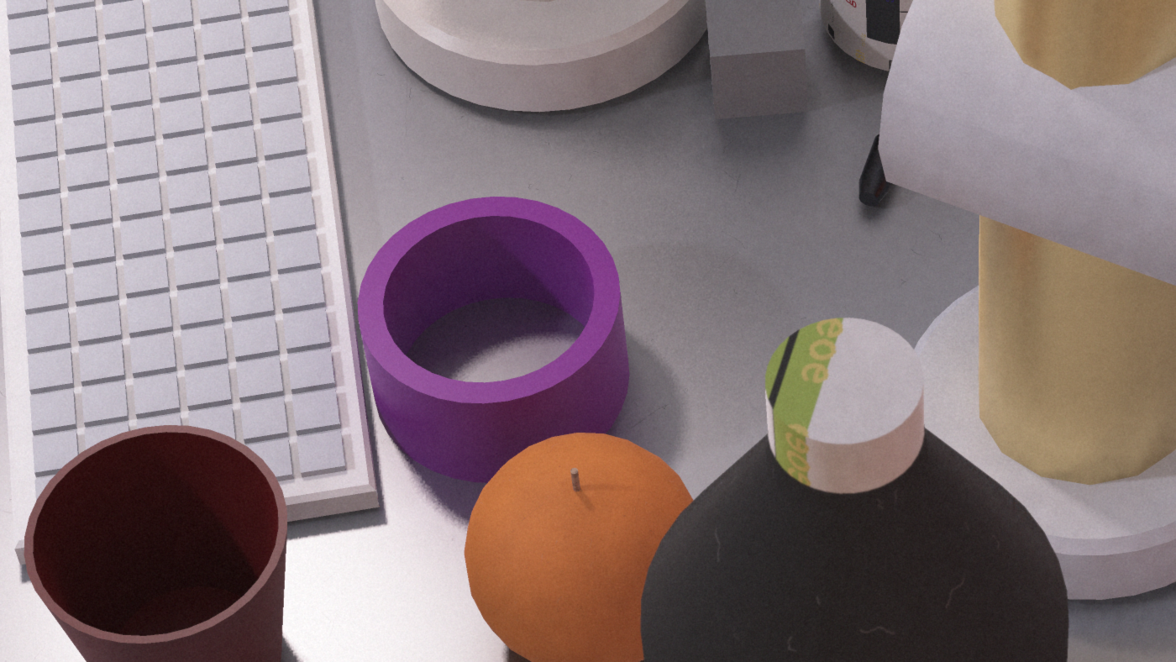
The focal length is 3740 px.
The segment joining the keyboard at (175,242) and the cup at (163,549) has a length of 0.15 metres.
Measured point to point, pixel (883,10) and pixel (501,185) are 0.16 metres apart.
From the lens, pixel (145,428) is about 1.27 metres away.
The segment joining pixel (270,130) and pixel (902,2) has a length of 0.25 metres.
